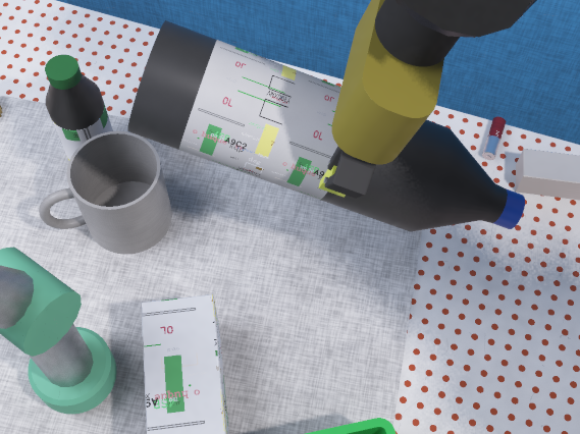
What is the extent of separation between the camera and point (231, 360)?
30.00 inches

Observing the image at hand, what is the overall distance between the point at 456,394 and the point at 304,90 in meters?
0.334

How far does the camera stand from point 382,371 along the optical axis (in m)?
0.758

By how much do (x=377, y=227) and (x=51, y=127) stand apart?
14.60 inches

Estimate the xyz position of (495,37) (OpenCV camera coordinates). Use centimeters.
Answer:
(25.3, -22.1, 99.3)

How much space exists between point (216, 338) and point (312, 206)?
207 mm

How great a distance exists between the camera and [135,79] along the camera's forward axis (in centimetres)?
92.3

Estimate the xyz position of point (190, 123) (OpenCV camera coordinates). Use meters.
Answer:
(-0.072, -0.067, 0.583)

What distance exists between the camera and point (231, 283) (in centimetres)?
80.0

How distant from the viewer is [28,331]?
0.563m

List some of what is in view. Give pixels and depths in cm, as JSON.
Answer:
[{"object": "mug", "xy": [113, 183], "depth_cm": 84.6}, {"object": "box", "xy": [185, 383], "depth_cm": 67.5}, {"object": "bottle", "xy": [73, 104], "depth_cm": 75.5}]

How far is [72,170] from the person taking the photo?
76.3cm

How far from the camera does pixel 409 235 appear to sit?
827 mm

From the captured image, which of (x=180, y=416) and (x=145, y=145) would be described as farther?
(x=145, y=145)

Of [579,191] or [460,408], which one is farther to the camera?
[579,191]

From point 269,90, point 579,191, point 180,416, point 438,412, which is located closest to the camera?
point 269,90

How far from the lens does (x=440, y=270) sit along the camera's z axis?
2.659 ft

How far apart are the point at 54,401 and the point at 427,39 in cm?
45.4
